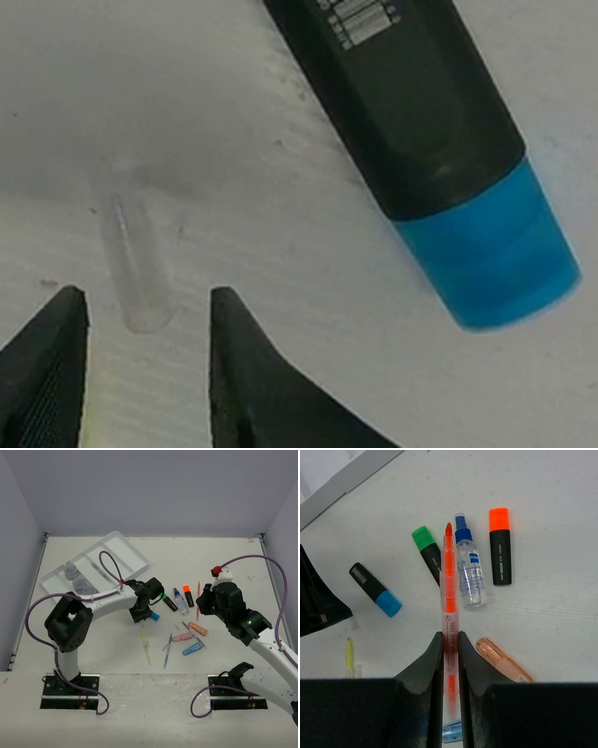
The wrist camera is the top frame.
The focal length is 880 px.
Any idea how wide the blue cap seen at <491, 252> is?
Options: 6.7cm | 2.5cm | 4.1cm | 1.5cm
2.5cm
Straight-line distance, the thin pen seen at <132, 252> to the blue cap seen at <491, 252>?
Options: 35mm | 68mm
68mm
